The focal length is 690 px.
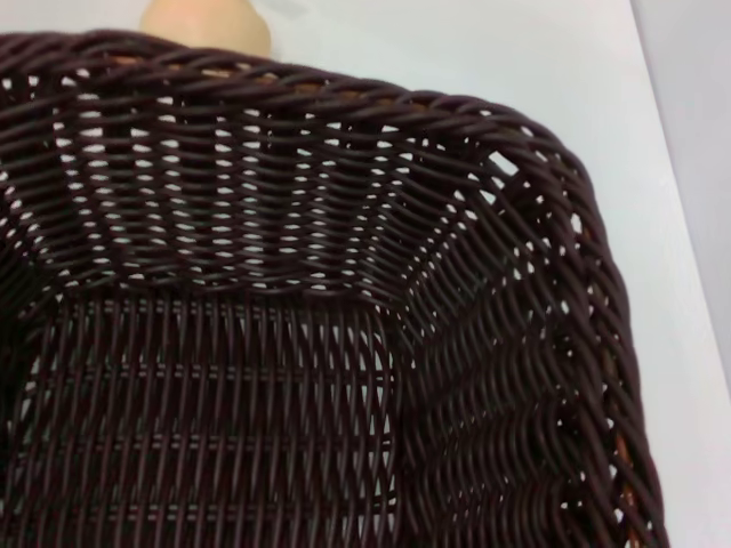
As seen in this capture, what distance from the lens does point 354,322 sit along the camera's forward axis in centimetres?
32.4

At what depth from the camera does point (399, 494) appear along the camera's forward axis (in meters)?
0.289

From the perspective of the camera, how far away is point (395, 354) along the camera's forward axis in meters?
0.318

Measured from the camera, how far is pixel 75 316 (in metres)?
0.296
